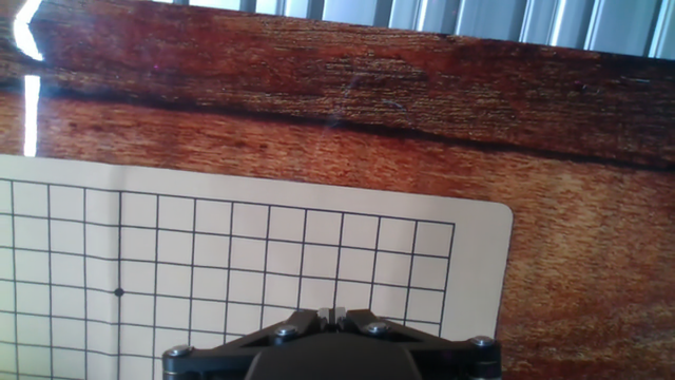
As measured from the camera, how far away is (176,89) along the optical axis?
0.294m

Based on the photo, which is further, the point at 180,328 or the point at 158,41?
the point at 180,328

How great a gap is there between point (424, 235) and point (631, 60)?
16.1 centimetres

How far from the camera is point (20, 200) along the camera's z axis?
308 mm

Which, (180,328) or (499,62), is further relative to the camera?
(180,328)

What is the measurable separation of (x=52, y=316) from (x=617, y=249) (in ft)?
1.224

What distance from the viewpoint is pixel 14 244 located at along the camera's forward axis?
31.3cm

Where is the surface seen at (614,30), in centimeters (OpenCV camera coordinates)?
(16.1, -9.2, 28.2)

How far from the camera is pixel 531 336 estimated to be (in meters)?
0.316

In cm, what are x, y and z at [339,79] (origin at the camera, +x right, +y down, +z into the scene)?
(-0.1, -6.5, 29.1)

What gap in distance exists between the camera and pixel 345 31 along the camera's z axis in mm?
286

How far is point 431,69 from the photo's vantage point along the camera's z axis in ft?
0.946

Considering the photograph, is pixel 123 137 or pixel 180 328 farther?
pixel 180 328

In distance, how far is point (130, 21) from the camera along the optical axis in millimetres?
288

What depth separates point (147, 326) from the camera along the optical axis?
321 millimetres

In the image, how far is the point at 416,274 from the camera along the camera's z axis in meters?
0.310

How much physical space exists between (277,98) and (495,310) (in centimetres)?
19.6

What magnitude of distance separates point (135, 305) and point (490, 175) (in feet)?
0.810

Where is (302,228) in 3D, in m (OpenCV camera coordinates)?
(-0.025, 0.028, 0.307)

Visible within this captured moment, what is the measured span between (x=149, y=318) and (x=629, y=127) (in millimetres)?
329

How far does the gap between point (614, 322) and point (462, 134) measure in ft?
0.527
